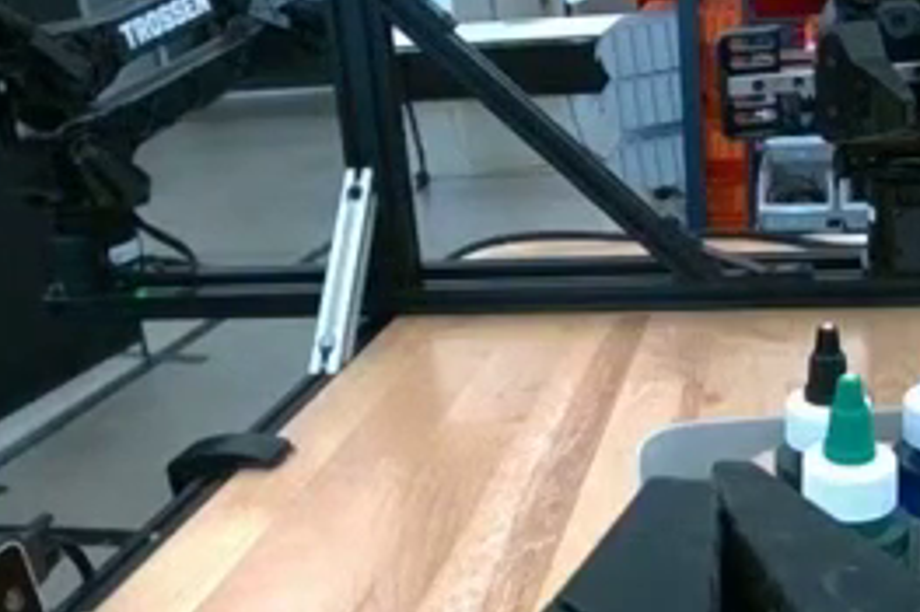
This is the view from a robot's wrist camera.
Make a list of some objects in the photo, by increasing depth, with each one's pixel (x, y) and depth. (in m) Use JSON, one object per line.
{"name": "dropper bottle", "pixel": [851, 477], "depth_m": 0.323}
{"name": "dropper bottle", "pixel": [806, 410], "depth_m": 0.361}

